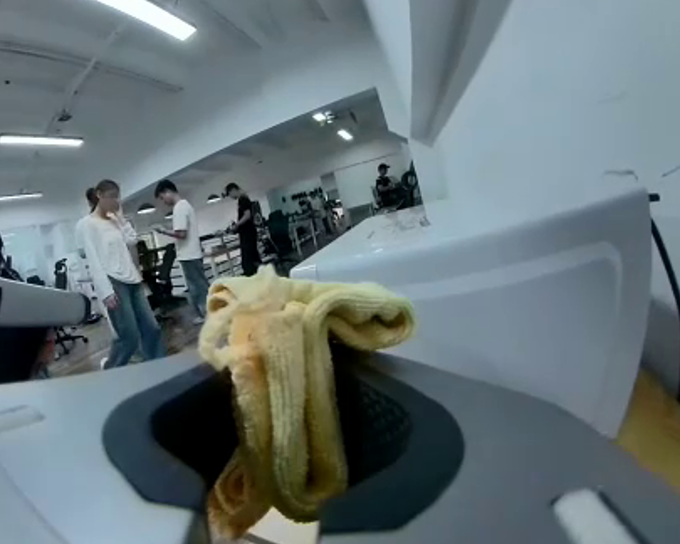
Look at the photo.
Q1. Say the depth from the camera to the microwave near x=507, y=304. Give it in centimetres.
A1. Its depth is about 17.4 cm.

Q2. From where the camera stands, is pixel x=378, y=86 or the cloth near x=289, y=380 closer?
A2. the cloth near x=289, y=380

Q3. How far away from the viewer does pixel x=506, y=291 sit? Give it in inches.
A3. 6.8 in, roughly.

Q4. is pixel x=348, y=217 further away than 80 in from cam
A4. yes

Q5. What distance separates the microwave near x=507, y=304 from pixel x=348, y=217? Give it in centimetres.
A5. Around 464.2 cm.

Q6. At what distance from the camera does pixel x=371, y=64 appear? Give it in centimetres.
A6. Roughly 210.0 cm from the viewpoint.

